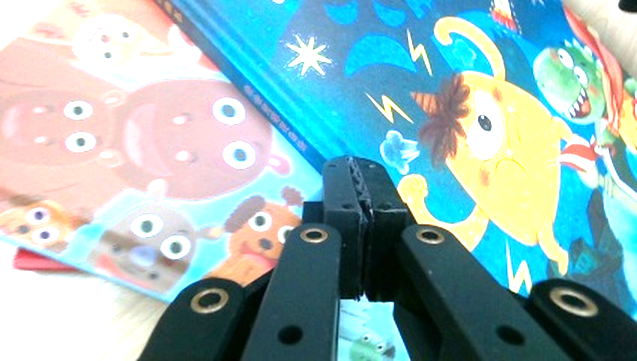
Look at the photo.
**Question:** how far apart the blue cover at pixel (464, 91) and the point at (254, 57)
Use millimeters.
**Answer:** 96

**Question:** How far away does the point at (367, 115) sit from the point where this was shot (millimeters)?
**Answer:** 112

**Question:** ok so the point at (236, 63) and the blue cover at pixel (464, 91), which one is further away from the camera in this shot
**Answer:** blue cover at pixel (464, 91)

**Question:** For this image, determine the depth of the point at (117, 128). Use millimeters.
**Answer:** 94

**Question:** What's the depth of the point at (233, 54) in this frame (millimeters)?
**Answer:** 109

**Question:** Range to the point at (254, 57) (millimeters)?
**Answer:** 109

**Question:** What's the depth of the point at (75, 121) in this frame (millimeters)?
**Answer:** 90

